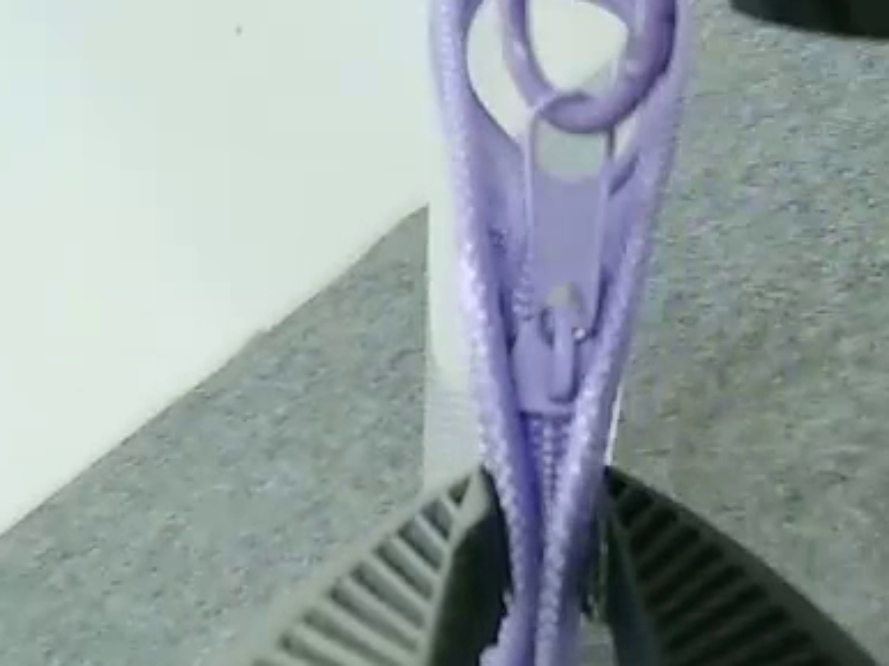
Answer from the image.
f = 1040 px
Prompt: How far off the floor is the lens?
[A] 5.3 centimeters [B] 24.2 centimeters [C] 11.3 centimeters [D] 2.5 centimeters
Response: [B] 24.2 centimeters

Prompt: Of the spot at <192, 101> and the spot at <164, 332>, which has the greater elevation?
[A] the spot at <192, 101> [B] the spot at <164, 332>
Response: [A] the spot at <192, 101>

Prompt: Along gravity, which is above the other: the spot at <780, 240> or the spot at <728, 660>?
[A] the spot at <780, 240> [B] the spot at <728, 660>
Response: [B] the spot at <728, 660>

